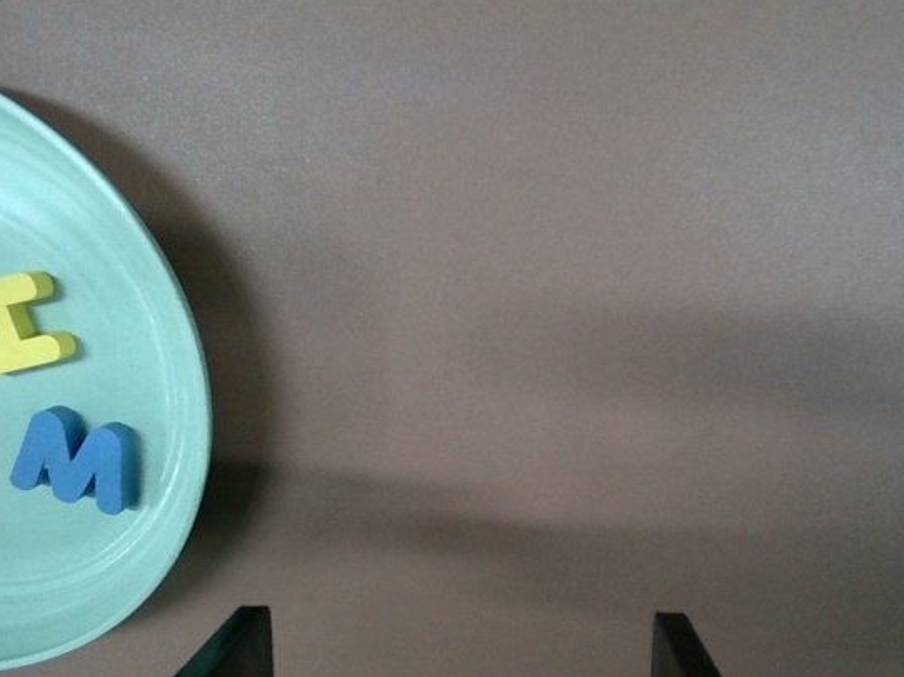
Moving the blue letter at (82, 462) which way, right or left, would make it less off-centre in the picture?
A) left B) right

B)

Which side edge of the image, left or right, would the mint green plate at (59, 571) reach first if pushed sideways along the shortest route out?
A) right B) left

B)

Hit the mint green plate at (59, 571) from its right side, as seen in the image: would it move toward the picture's middle?
A) yes B) no

B)

If the photo were a map with north at the top, would the blue letter at (82, 462) be south of the yellow letter at (0, 299)?
A) yes B) no

A)

